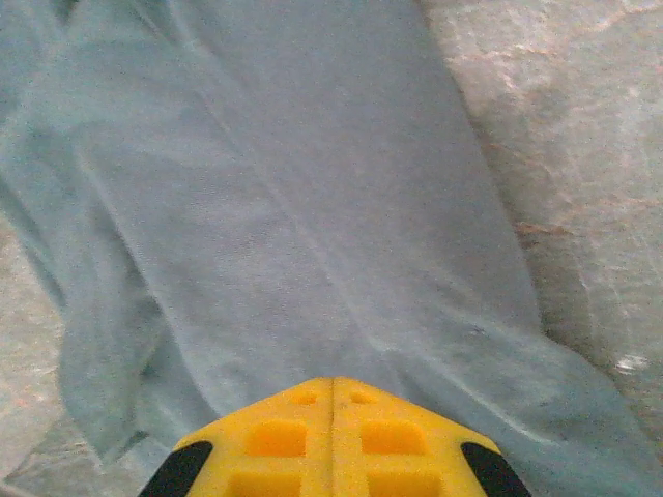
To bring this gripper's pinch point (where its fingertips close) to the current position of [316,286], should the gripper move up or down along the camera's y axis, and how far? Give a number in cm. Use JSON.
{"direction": "up", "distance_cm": 1.9}

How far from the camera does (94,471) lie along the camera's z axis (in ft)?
0.880

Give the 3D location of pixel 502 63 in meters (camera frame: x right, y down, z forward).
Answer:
(0.051, -0.055, 0.122)

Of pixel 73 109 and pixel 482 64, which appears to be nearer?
pixel 482 64

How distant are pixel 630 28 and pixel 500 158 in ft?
0.150

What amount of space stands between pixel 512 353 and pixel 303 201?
0.089 m

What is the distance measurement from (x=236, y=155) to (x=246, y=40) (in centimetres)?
4.2

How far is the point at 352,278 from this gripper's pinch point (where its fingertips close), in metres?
0.062

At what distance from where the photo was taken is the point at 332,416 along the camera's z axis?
0.072m

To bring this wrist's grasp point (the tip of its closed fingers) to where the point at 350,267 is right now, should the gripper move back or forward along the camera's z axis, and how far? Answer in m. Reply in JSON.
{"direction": "forward", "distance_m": 0.056}

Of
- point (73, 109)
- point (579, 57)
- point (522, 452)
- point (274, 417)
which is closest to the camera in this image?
point (274, 417)

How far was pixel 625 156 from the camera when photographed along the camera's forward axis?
116 mm

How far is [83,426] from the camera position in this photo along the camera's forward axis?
0.182 meters

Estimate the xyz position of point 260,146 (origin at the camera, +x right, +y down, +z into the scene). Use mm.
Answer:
(-28, -37, 153)

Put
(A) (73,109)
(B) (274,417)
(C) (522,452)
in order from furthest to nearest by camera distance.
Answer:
(A) (73,109) → (C) (522,452) → (B) (274,417)

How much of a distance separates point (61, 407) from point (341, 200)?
0.819ft

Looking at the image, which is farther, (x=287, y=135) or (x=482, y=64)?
(x=287, y=135)

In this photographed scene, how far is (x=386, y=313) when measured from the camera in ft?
0.478

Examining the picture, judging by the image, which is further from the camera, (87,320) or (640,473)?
(87,320)

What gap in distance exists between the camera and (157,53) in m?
0.160

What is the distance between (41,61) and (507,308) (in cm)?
22.2

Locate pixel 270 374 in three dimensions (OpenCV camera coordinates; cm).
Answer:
(-2.8, 5.6, 17.4)

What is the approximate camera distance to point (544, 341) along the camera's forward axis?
0.420 feet

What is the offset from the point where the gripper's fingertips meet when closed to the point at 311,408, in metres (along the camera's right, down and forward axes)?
(-0.005, -0.005, -0.018)

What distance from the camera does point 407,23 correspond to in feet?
0.423

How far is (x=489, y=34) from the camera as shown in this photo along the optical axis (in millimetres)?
121

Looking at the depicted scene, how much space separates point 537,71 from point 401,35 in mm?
43
